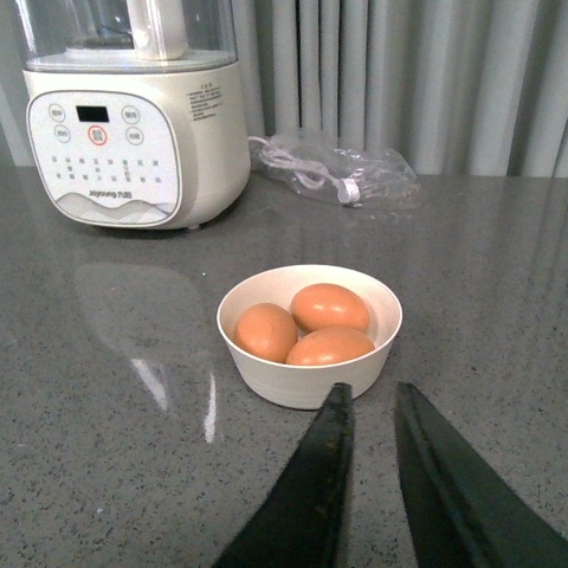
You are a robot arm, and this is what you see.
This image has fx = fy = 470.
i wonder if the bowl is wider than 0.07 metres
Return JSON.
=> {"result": true}
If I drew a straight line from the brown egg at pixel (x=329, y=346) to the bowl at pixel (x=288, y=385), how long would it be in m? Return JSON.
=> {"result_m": 0.033}
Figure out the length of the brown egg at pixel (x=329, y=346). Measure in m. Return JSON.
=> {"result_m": 0.050}
